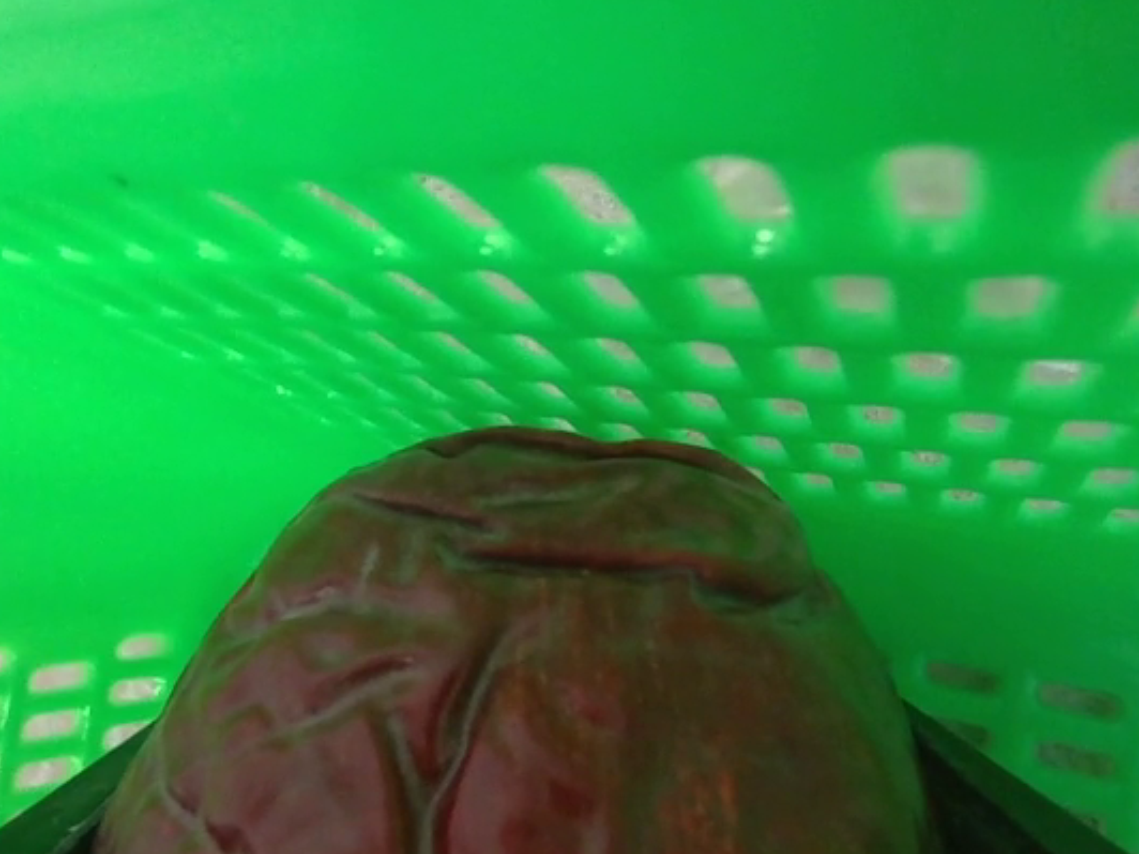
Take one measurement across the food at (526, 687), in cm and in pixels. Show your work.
True size ≈ 6.2 cm
Edges: (178, 687), (891, 687)
Size in pixels = 891 − 178 = 713 px
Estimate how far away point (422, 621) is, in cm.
6.5
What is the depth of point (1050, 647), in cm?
9.4
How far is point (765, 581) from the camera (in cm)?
7.0
